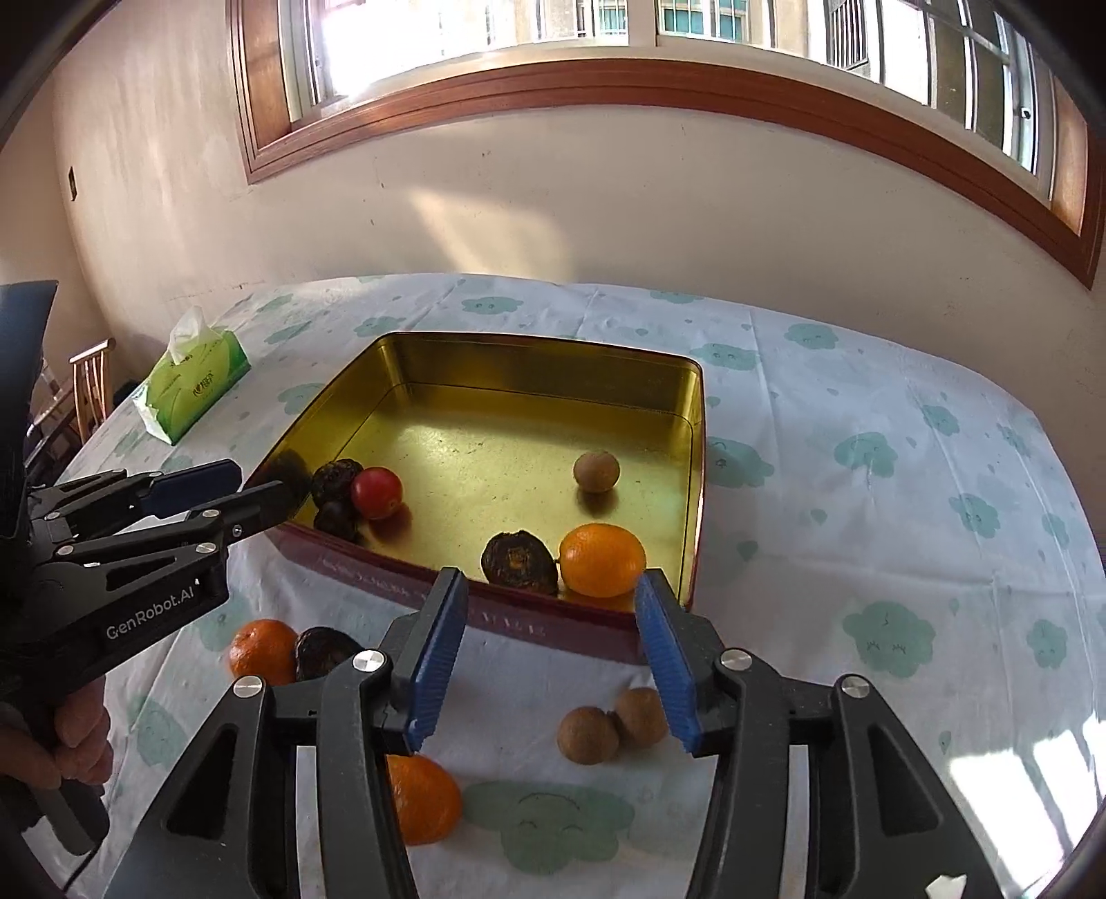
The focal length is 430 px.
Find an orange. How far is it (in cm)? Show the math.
Location: (601, 560)
Endpoints: (558, 560), (645, 560)
Size in the image = 645 - 558 = 87 px
Real size ≈ 3.9 cm
Distance from the camera = focal length · real size / size in the image = 430 · 3.9 / 87 = 19.3 cm
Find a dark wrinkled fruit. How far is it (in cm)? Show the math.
Location: (516, 560)
Endpoints: (482, 552), (556, 566)
Size in the image = √((556 - 482)² + (566 - 552)²) = 75 px
Real size ≈ 3.5 cm
Distance from the camera = focal length · real size / size in the image = 430 · 3.5 / 75 = 20.1 cm
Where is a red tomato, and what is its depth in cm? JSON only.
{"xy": [374, 491], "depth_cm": 22.3}
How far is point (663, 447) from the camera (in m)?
0.268
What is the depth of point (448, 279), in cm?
48.3
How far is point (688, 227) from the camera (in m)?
0.463
